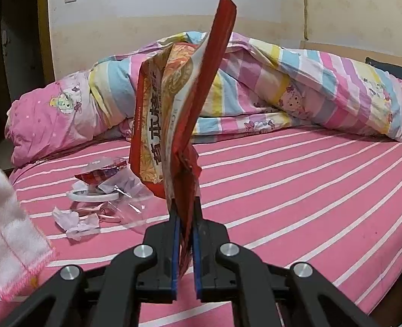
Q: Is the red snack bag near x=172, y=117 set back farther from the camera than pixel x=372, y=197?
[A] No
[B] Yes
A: A
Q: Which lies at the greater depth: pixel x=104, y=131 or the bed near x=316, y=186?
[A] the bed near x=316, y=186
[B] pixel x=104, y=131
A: B
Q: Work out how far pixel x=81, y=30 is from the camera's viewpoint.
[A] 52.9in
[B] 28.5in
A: A
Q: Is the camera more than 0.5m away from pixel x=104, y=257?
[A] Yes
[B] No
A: B
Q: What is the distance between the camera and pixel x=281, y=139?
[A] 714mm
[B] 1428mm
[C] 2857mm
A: A
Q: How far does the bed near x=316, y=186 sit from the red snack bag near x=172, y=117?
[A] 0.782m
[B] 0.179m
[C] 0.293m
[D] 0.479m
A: D
